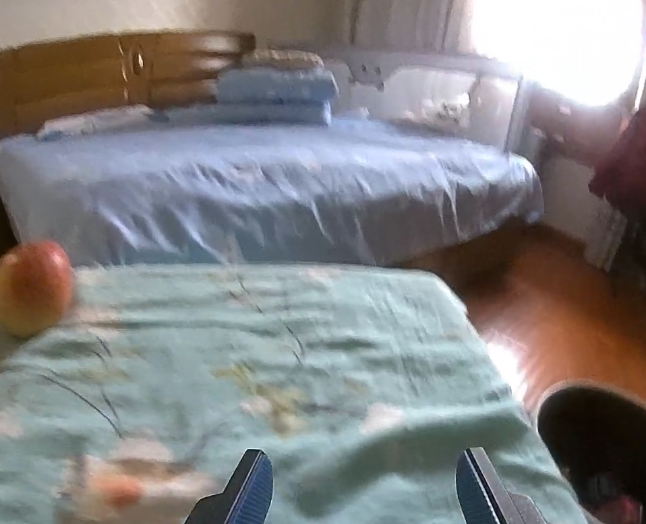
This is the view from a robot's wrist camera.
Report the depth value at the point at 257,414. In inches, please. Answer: Approx. 10.3 in
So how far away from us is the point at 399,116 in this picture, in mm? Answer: Approx. 2135 mm
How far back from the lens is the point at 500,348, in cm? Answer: Approx. 119.7 cm
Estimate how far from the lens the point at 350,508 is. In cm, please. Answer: Approx. 19.8 cm
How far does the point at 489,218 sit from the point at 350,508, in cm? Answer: Approx. 126.8 cm
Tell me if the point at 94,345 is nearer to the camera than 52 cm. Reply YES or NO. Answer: YES
